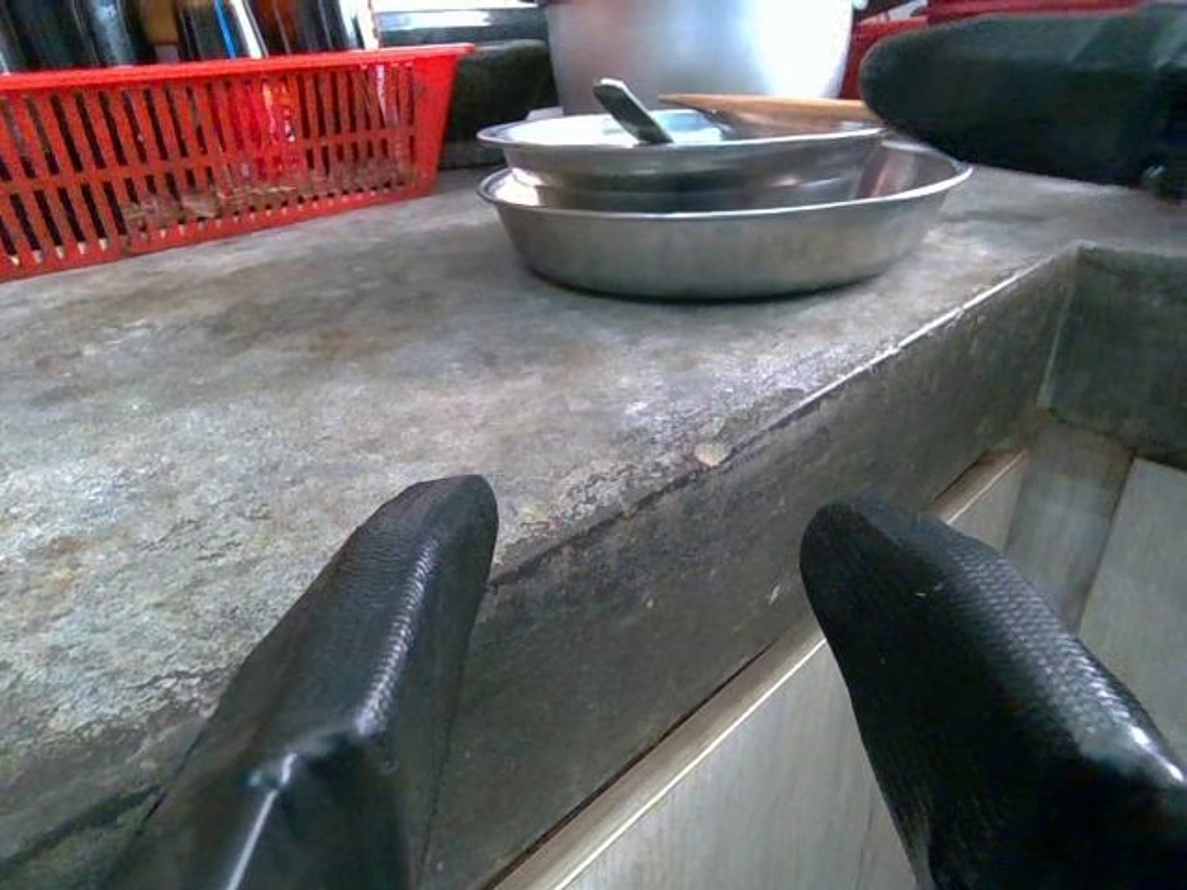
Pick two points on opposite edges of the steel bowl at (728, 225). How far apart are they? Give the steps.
Actual size ≈ 14.6 cm
Opposite edges: (515, 242), (936, 210)
Size in the image = √((936 − 515)² + (242 − 210)²) = 422 px
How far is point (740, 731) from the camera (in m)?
0.221
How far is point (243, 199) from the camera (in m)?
0.405
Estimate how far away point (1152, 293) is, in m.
0.280
